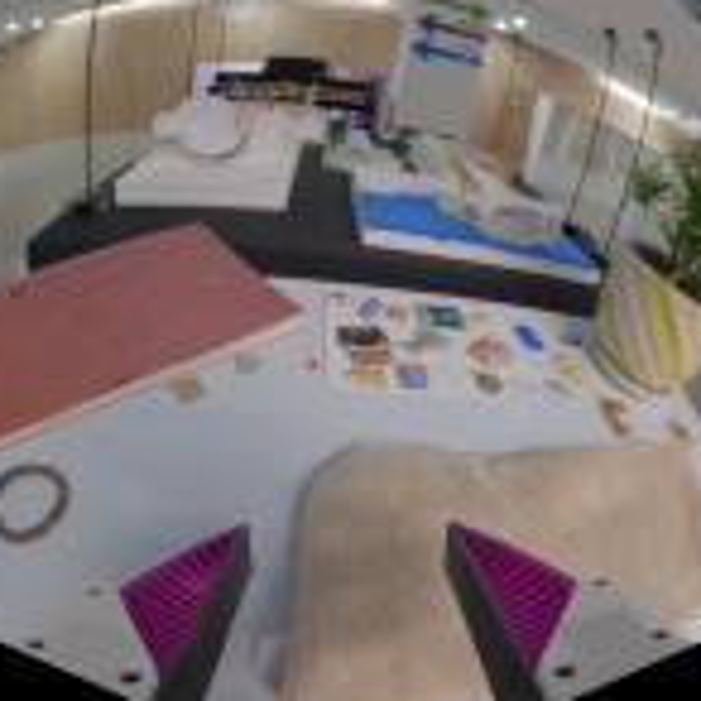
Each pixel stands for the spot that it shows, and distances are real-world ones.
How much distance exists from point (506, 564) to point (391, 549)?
123 millimetres

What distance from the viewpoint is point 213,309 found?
1.293 ft

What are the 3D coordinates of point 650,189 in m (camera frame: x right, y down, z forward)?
(3.510, -1.951, 3.703)

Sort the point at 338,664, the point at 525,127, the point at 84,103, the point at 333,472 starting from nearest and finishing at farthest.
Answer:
the point at 338,664
the point at 333,472
the point at 84,103
the point at 525,127

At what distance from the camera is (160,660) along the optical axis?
0.067 m

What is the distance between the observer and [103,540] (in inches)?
8.32

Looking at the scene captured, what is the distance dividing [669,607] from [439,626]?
183 millimetres

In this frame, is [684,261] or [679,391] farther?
[679,391]

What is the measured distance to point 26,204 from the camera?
2.601m

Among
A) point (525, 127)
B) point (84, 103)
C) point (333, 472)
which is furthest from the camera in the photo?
point (525, 127)

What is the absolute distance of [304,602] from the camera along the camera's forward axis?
194 millimetres

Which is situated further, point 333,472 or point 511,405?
point 511,405

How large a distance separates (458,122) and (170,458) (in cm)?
345.7

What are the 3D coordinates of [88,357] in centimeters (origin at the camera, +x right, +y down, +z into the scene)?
(-22.9, 0.3, 31.7)

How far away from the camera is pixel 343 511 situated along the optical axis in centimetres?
24.5

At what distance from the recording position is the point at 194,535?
0.231 meters

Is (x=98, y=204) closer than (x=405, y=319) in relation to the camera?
No

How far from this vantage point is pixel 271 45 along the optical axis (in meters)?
4.042

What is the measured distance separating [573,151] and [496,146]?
110.1 cm

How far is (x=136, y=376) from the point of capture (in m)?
0.312

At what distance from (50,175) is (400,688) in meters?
4.785

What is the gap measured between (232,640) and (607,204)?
666.2 centimetres

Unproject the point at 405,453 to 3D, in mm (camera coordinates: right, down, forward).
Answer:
(39, 73, 290)
